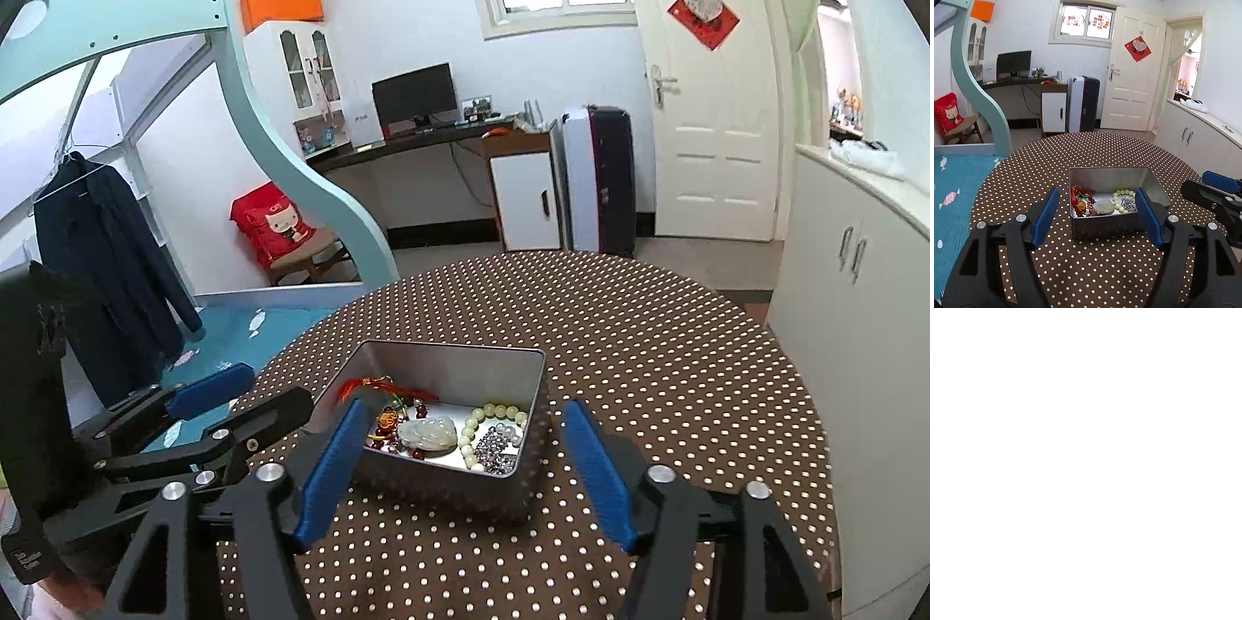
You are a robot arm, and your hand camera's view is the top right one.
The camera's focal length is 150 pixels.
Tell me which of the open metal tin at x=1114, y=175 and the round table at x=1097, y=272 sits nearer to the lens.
the round table
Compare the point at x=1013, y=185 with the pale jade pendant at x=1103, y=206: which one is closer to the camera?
the pale jade pendant at x=1103, y=206
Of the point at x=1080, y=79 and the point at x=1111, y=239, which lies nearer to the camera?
the point at x=1111, y=239
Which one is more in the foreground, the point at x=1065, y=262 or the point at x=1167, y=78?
the point at x=1065, y=262
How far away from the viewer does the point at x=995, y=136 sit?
approx. 67.9 centimeters
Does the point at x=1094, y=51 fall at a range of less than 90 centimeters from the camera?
no
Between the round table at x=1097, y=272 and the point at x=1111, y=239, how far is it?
approx. 6.1 centimeters
